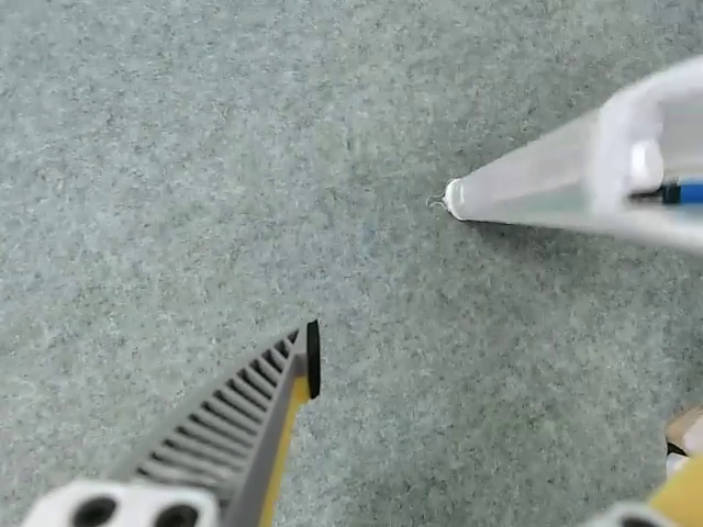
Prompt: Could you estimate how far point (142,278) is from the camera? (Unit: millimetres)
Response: 310 millimetres.

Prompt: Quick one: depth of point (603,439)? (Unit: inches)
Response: 11.2 inches.

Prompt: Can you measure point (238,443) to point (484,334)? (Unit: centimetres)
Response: 23.4 centimetres.

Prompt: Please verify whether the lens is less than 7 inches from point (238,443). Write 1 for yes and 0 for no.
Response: 1

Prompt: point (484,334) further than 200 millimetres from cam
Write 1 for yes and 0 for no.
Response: 1

